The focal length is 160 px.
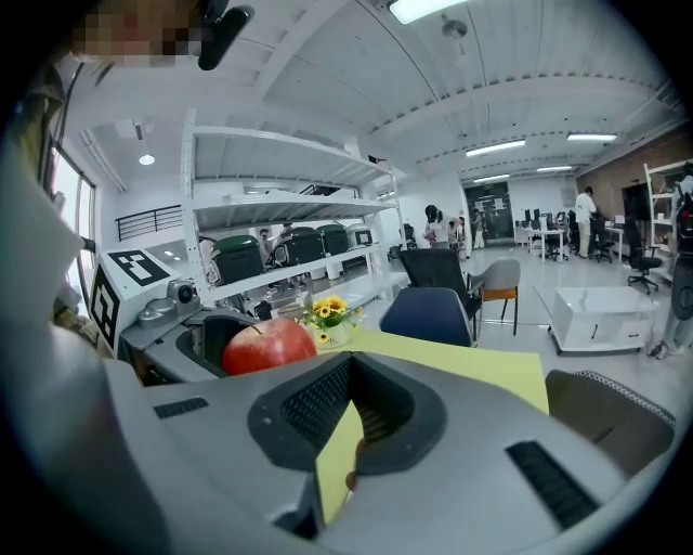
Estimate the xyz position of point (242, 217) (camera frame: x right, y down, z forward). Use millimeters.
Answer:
(-771, -392, 1011)

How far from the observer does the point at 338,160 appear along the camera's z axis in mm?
1312

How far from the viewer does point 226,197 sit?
2.138 feet

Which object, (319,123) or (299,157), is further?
(319,123)

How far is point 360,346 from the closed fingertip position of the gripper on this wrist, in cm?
46.7

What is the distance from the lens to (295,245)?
1007mm

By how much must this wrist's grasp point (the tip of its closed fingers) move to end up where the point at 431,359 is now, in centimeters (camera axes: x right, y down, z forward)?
(23.1, 18.8, 29.1)

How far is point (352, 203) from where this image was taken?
4.331 ft

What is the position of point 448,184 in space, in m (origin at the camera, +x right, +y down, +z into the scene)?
(3.025, -2.700, 4.263)

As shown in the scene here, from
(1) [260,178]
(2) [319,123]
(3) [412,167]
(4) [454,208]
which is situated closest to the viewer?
(1) [260,178]

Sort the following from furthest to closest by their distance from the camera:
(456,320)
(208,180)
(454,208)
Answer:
(454,208) → (208,180) → (456,320)

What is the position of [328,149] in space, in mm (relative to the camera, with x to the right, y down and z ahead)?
(-172, -970, 1107)

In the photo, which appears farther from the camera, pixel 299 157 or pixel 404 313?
pixel 299 157

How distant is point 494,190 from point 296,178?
6447 millimetres

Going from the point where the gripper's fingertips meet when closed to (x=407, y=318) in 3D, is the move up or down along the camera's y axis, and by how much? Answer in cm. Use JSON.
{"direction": "down", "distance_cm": 17.1}

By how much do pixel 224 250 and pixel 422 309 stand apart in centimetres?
106.2

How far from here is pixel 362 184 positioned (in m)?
2.13

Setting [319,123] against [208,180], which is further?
[319,123]

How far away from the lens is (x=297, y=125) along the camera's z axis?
154.8 cm

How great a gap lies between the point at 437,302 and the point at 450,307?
6.4cm

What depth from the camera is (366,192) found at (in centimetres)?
220.3

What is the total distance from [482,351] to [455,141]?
13.805 feet

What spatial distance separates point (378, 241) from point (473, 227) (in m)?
4.72

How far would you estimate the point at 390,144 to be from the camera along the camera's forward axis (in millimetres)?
2766

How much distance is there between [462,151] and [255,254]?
4833 millimetres

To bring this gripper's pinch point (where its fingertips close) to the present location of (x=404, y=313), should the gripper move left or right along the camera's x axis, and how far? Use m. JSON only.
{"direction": "right", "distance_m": 0.277}

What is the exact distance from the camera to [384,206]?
1.68 meters
